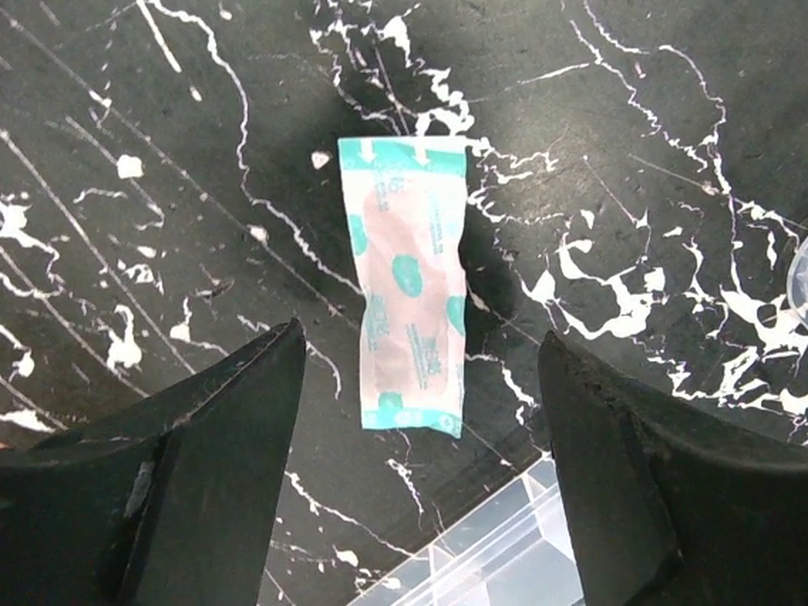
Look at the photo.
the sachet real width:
0.03 m
